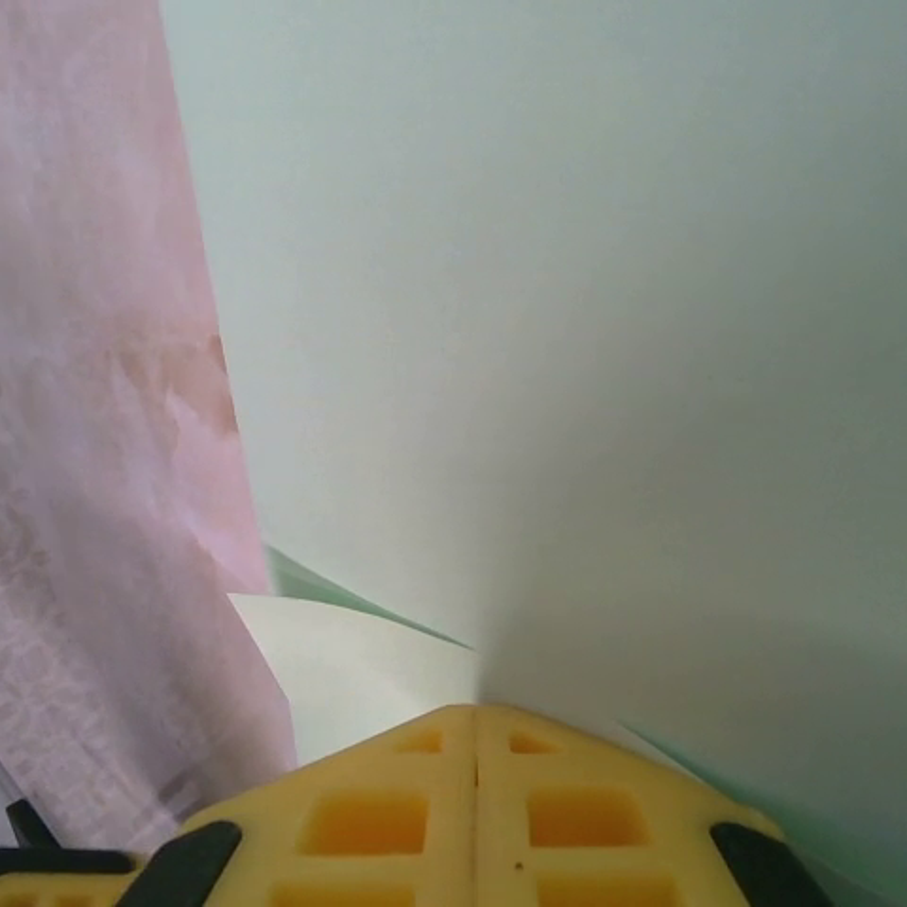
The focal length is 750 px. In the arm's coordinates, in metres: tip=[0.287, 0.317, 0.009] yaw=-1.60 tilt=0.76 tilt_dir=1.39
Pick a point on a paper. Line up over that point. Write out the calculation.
Paper: at (650, 325)
Spot straight below the gripper: (489, 736)
Offset right in the picture ≈ 0.020 m
Offset up in the picture ≈ 0.055 m
Picture right, in the arm's axes = (cos(yaw), sin(yaw)) = (cos(-1.60), sin(-1.60)) = (-0.029, -1.000)
Picture up, in the arm's axes = (-sin(yaw), cos(yaw)) = (1.000, -0.029)
Move = offset right · picture right + offset up · picture up = 0.020 · (-0.029, -1.000) + 0.055 · (1.000, -0.029) = (0.054, -0.022) m
New position = tip + move = (0.287, 0.317) + (0.054, -0.022) = (0.341, 0.295) m
Distance to move = √(0.054² + (-0.022)²) = 0.058 m
Lined up already (within 0.02 m)? 0.058 ≥ 0.02, so no
